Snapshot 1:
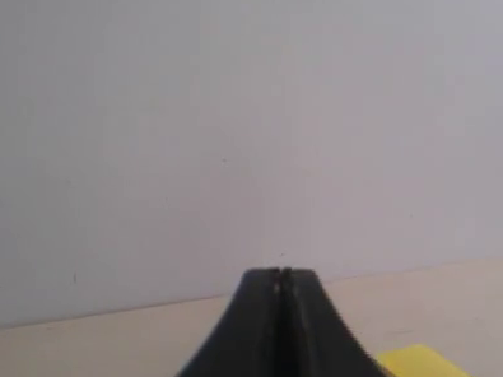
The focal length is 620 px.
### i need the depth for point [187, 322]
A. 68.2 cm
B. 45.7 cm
A. 68.2 cm

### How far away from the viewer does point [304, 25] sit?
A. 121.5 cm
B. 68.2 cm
B. 68.2 cm

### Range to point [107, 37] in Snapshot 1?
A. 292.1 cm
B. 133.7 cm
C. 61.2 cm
C. 61.2 cm

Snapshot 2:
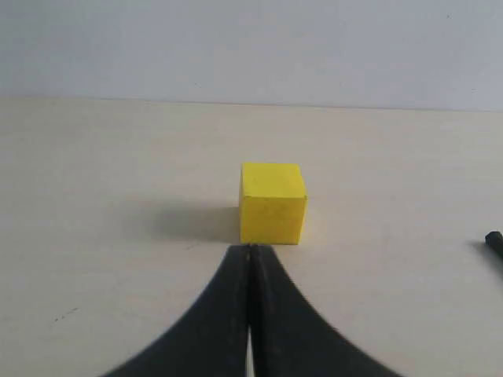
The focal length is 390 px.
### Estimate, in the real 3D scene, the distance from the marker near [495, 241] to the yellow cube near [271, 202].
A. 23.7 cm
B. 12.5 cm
A. 23.7 cm

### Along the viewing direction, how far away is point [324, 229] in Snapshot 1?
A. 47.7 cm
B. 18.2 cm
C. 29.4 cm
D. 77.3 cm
D. 77.3 cm

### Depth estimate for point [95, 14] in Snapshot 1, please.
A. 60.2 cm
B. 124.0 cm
A. 60.2 cm

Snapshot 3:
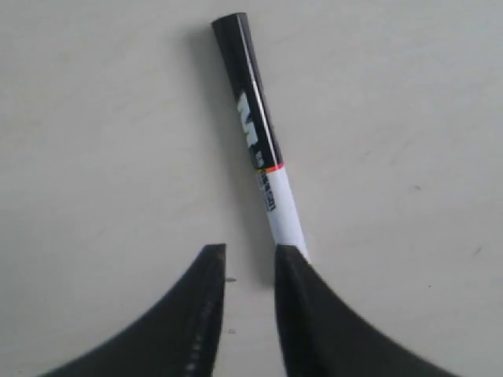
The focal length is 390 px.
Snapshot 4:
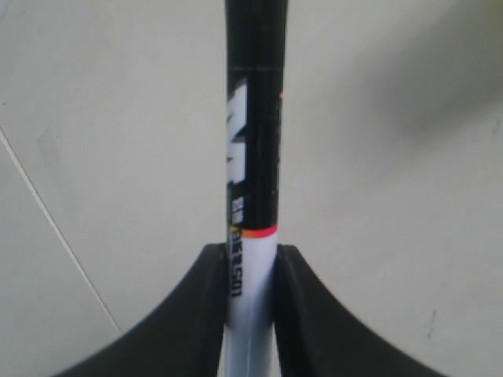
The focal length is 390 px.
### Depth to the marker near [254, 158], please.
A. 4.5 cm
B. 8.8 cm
B. 8.8 cm

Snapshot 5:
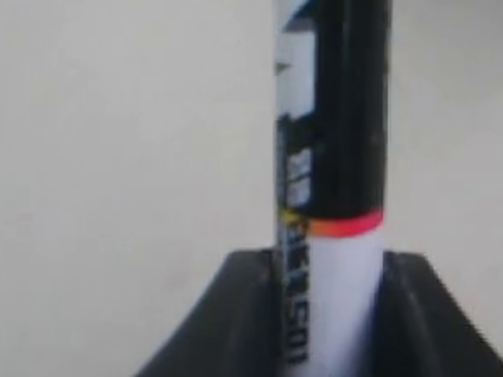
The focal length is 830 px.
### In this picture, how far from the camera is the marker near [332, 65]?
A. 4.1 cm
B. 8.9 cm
B. 8.9 cm

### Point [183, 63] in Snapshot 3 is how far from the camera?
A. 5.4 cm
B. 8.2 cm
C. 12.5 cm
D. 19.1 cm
D. 19.1 cm

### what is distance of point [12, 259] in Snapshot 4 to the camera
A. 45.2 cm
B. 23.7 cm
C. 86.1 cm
A. 45.2 cm

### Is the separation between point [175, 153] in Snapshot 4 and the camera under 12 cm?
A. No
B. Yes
A. No

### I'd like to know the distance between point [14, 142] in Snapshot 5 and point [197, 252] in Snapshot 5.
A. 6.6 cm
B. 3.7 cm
A. 6.6 cm

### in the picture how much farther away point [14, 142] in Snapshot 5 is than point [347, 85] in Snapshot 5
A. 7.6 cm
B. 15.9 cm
B. 15.9 cm

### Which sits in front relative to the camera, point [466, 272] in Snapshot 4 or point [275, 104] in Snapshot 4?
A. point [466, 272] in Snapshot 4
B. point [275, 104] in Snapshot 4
B. point [275, 104] in Snapshot 4

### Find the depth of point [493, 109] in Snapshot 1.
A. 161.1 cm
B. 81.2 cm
B. 81.2 cm

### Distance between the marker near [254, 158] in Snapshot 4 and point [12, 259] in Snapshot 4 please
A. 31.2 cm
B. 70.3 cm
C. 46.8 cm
C. 46.8 cm

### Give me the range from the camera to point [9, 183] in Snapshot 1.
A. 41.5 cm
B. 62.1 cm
B. 62.1 cm

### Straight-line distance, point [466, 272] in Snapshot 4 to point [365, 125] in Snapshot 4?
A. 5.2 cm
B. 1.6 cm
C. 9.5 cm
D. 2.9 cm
C. 9.5 cm

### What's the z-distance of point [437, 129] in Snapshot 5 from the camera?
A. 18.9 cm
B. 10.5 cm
A. 18.9 cm

